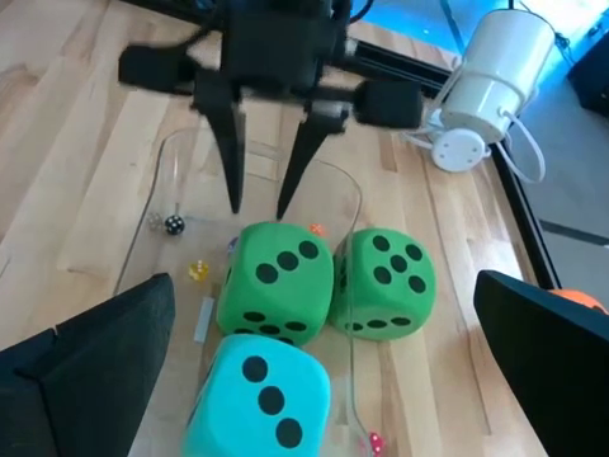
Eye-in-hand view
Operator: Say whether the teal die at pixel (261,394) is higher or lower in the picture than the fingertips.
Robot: lower
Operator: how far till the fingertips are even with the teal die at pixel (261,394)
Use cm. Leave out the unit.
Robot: 10.9
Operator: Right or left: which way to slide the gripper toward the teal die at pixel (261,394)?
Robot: left
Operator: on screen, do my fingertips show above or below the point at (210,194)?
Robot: below
